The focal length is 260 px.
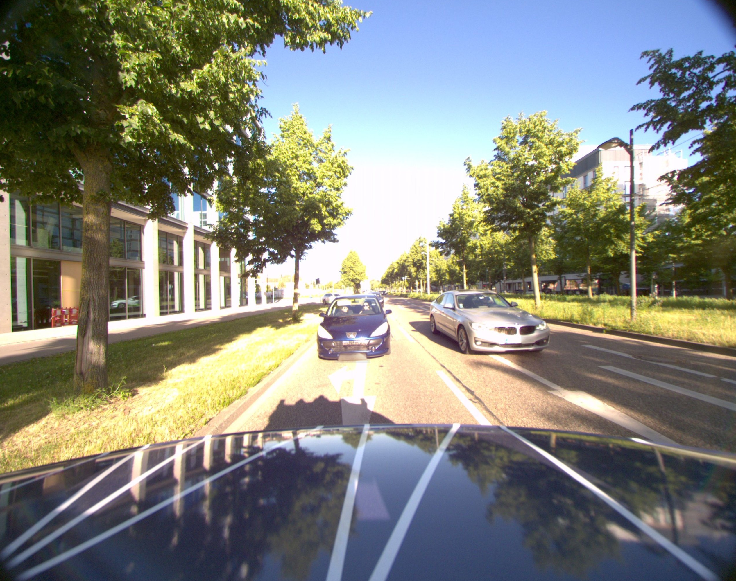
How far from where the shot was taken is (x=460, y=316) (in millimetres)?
6864

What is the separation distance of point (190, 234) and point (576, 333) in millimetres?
25681

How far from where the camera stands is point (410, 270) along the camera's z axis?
53150 mm

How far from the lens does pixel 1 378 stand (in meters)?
5.70

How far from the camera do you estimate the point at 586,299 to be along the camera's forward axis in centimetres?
2178

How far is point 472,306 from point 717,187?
20.4ft

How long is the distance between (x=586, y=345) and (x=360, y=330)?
638 centimetres

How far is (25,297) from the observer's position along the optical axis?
549 inches

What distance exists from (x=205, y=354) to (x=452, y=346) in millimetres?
6831

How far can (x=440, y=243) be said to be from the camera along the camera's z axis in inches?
985

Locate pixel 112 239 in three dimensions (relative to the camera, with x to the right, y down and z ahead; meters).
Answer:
(-16.58, -3.27, 17.13)

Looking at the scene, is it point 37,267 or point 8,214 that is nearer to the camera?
point 8,214

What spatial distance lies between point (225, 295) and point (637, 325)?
3622 cm

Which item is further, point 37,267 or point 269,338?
point 37,267

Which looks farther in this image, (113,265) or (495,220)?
(113,265)

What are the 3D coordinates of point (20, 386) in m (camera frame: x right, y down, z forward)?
(-6.56, 1.82, 4.96)

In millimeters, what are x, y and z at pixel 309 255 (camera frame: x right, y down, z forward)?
(-3809, -2251, 17094)

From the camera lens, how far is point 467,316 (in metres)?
6.83

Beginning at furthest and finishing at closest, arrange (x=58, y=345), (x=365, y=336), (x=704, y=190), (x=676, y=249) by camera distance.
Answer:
(x=676, y=249)
(x=58, y=345)
(x=704, y=190)
(x=365, y=336)

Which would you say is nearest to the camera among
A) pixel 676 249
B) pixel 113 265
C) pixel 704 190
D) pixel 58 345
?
pixel 704 190

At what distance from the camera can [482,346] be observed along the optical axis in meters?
5.93

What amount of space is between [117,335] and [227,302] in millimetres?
24140

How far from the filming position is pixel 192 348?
26.1 ft
